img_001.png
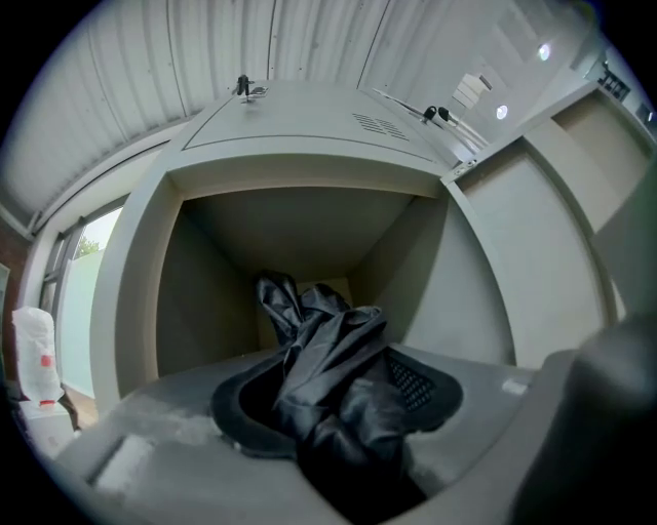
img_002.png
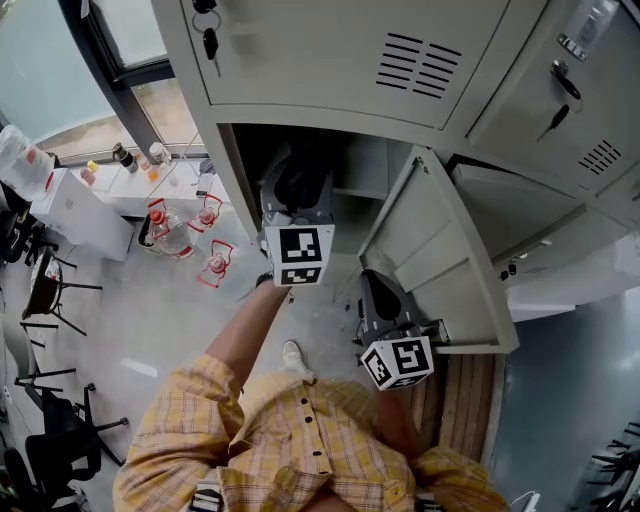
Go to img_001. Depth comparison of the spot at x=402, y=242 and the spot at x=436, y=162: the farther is the spot at x=402, y=242.
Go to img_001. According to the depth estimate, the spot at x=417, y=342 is 21.8 centimeters from the camera.
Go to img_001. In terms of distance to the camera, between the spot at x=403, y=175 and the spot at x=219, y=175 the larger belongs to the spot at x=403, y=175.
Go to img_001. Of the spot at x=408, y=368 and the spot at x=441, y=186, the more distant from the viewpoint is the spot at x=441, y=186.
